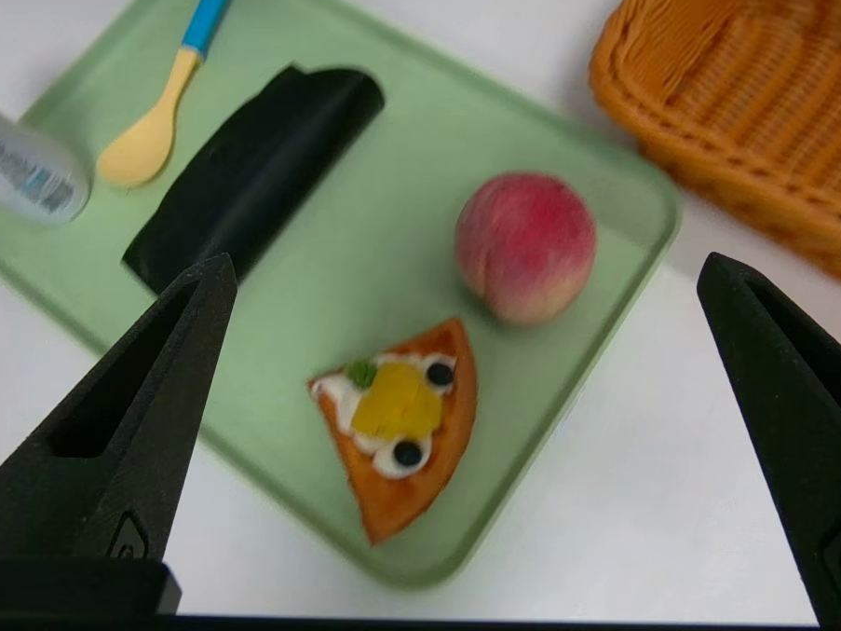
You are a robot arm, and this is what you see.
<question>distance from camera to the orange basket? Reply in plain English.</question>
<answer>In this image, the depth of the orange basket is roughly 14.0 inches.</answer>
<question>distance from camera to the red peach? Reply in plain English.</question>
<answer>In this image, the depth of the red peach is roughly 10.8 inches.</answer>
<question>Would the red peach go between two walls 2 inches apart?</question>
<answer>no</answer>
